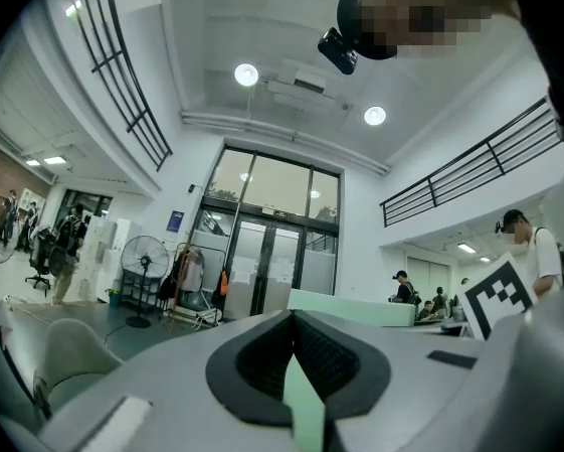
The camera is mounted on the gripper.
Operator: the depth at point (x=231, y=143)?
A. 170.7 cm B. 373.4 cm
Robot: B. 373.4 cm
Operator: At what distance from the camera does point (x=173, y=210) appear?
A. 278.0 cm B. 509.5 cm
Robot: A. 278.0 cm
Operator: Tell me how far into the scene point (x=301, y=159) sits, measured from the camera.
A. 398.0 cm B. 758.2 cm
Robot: A. 398.0 cm
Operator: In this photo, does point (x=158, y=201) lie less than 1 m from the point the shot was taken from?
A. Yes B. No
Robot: B. No
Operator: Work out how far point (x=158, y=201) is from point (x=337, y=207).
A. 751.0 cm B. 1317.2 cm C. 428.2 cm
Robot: C. 428.2 cm
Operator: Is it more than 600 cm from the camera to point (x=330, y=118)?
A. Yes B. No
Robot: B. No
